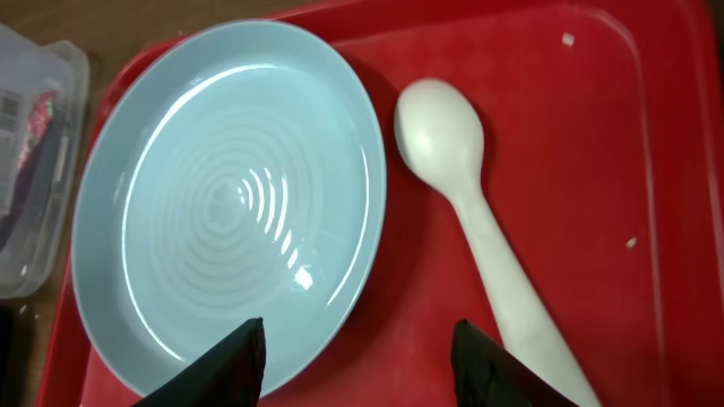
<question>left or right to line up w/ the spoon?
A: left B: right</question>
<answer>B: right</answer>
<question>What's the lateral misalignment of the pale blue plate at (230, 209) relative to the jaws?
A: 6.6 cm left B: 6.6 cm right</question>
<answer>A: 6.6 cm left</answer>
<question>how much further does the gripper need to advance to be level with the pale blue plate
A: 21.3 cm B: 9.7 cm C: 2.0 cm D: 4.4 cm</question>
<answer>B: 9.7 cm</answer>
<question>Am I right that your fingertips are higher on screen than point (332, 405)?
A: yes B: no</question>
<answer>A: yes</answer>
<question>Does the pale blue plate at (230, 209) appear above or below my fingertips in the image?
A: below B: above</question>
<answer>B: above</answer>
